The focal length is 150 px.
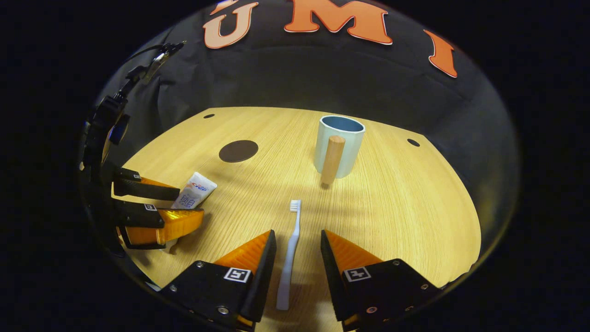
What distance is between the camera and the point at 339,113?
1.695ft

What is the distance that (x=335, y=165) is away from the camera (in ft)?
0.641

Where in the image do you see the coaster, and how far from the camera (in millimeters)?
[237,150], 312 millimeters

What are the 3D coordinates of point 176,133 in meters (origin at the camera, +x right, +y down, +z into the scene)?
(-0.444, -0.142, 0.408)

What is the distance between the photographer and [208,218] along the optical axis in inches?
7.04

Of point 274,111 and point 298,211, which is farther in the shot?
point 274,111

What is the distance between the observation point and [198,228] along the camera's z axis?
0.161m

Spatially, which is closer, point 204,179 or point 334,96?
point 204,179

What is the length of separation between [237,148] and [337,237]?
29.2 centimetres

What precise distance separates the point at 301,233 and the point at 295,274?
0.062 metres

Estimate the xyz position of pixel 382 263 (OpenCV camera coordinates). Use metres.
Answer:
(0.055, 0.068, 0.060)

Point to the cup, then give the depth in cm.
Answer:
[339, 143], 17.1 cm

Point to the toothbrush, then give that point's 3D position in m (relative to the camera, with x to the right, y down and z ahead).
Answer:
(290, 251), at (-0.005, 0.114, 0.146)

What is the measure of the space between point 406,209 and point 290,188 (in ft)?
0.689

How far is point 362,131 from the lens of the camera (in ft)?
0.657

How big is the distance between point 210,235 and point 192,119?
1.911ft

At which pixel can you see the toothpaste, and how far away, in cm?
(193, 194), 18.9 cm

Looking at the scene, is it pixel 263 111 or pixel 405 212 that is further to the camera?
pixel 263 111

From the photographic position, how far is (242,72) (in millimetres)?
426

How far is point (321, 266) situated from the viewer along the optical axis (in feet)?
0.434

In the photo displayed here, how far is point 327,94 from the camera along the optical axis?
459 mm
